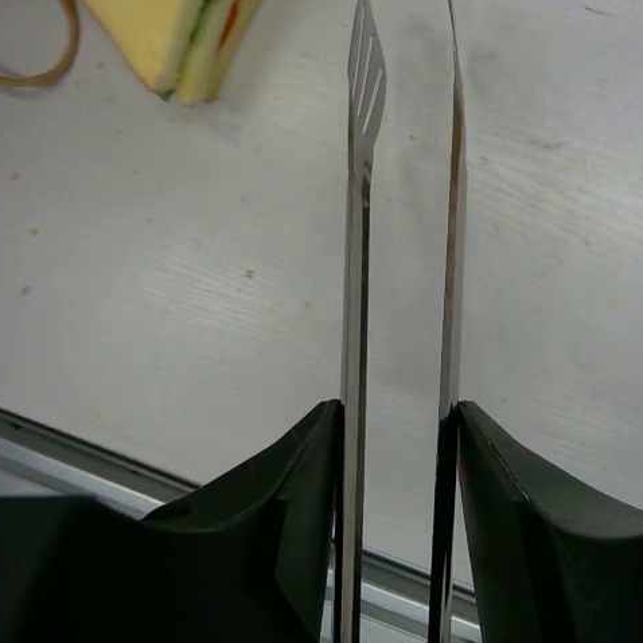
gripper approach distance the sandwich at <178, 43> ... 13.6 cm.
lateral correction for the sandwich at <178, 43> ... 8.7 cm to the left.
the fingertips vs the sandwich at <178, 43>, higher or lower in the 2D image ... Lower.
